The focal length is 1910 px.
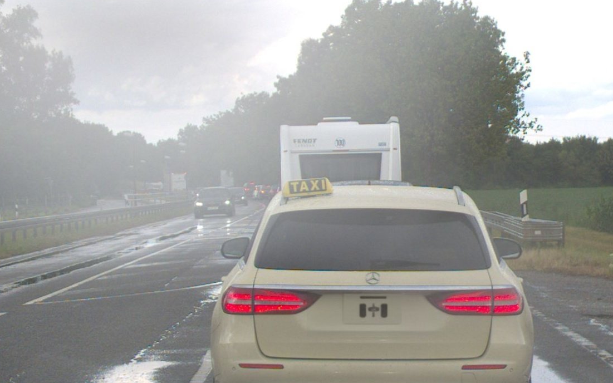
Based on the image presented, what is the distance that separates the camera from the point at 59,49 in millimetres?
62227

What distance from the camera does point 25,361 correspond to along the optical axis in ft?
54.2

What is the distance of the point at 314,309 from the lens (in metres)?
10.1

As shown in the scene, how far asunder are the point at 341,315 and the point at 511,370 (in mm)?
947

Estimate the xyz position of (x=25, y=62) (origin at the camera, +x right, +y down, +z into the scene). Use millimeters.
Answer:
(-9560, -4366, 65003)

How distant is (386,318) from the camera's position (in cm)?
1006

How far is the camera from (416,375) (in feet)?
32.8

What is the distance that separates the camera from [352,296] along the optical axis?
10060 mm

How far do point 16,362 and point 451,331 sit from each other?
7.14 meters

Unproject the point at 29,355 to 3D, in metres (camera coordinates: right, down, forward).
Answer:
(-2.46, 1.45, 16.98)

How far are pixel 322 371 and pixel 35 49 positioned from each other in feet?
172

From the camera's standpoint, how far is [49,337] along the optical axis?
1918 centimetres

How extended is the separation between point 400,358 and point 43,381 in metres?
5.48

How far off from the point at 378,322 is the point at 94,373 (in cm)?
589

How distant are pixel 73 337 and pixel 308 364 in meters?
9.23

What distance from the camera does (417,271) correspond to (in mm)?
10005

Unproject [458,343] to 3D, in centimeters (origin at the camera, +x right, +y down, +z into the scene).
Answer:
(80, 79, 1000)

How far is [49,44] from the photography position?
62.1m
